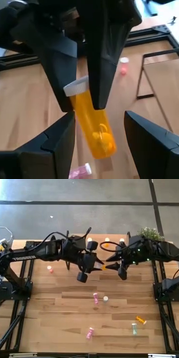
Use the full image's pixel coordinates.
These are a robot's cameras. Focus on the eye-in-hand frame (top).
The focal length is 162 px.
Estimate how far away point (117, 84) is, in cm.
56.5
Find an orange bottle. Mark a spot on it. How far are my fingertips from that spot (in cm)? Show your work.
Where the fingertips would meet: at (102, 117), depth: about 10.9 cm
Orange bottle: at (98, 132), depth: about 12.6 cm
Ahead = object depth - fingertip depth = 12.6 - 10.9 = 1.7 cm
Right of the fingertips: about -0.2 cm
Down from the fingertips: about 1.5 cm
Straight-line distance = sqrt(ahead^2 + right^2 + down^2) = sqrt(1.7^2 + (-0.2)^2 + 1.5^2) = 2.3 cm
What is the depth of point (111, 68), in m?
0.128
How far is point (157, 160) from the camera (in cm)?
6.8
